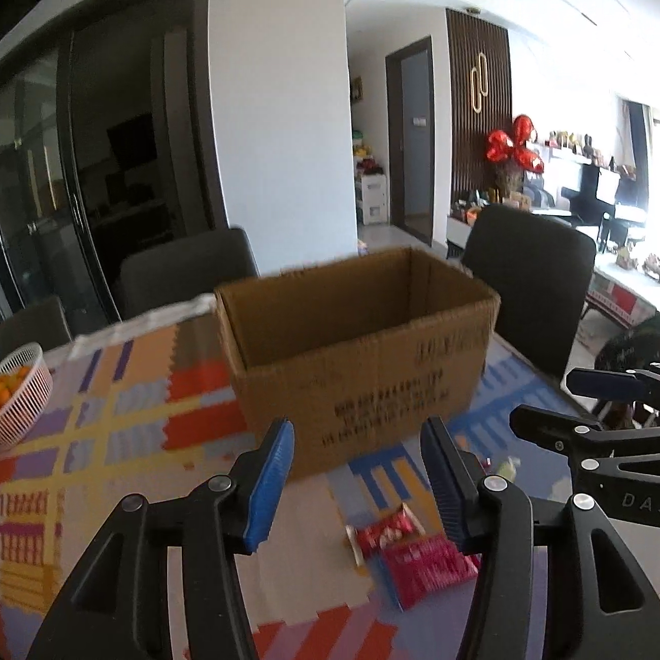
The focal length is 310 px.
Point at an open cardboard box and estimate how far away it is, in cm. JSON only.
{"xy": [361, 351], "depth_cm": 21.8}
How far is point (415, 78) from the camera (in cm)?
232.3
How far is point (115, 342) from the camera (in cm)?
50.9
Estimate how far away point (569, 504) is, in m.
0.062
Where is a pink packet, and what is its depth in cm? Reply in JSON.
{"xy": [429, 566], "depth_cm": 19.6}
